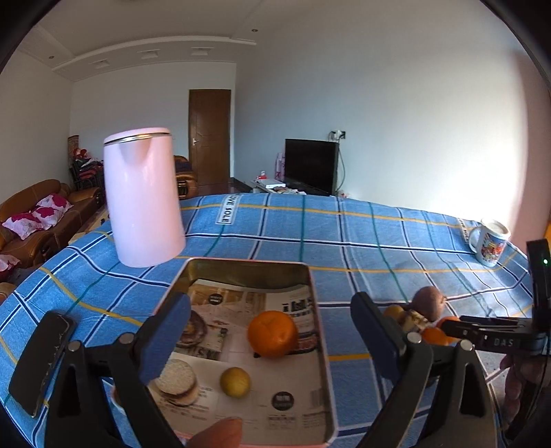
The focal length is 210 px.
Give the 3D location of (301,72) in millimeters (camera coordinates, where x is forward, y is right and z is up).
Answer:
(1806, 352, 1813)

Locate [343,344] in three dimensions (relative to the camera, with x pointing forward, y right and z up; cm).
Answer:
(18.8, 7.7, -11.2)

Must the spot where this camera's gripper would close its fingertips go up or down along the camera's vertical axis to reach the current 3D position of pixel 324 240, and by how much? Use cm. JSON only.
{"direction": "up", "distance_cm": 2.6}

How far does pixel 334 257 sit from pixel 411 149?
1246 mm

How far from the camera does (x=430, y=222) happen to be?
40.4 cm

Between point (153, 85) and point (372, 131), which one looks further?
point (153, 85)

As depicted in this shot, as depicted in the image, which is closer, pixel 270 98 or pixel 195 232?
pixel 195 232

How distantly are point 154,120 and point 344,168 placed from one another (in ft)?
11.675

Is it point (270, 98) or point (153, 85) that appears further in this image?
point (153, 85)

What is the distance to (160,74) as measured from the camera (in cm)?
274.6

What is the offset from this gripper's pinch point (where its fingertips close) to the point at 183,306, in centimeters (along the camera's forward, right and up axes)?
(-3.6, -4.3, 0.0)

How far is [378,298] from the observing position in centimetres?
24.7

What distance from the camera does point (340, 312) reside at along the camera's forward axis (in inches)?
9.05

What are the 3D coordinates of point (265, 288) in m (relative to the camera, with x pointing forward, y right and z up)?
(0.265, -0.005, -0.068)

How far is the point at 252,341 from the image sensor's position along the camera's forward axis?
0.168m

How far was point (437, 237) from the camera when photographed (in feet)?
1.248

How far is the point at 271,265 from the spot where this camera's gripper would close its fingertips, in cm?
11.8

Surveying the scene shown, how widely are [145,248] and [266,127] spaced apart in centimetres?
292.9

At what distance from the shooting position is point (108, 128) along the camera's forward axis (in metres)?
2.693

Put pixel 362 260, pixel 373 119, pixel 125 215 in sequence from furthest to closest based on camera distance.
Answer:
pixel 373 119 > pixel 362 260 > pixel 125 215

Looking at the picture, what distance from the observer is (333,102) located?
1559 millimetres

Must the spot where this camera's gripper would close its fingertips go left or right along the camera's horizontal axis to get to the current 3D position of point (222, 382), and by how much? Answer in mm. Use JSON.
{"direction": "left", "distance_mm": 36}

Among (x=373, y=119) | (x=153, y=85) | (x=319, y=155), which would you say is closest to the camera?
(x=373, y=119)

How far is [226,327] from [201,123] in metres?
4.362

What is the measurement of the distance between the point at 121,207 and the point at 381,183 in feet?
5.081

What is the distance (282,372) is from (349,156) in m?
1.743

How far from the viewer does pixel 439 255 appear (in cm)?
34.7
